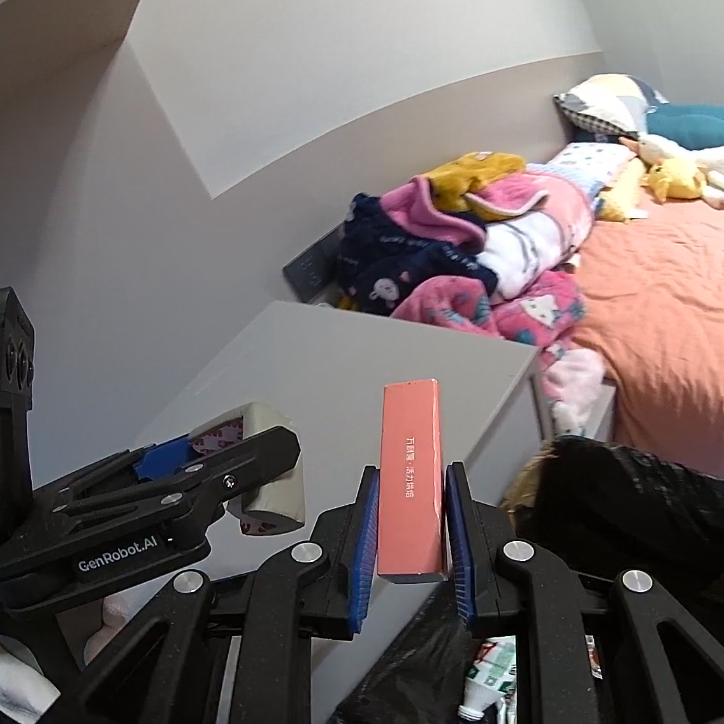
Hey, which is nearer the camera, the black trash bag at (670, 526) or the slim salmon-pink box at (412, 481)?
Pretty sure it's the slim salmon-pink box.

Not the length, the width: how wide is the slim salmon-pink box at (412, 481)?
Best guess: 1.9 cm.

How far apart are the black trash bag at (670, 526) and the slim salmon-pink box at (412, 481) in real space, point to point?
Close to 33.7 cm.

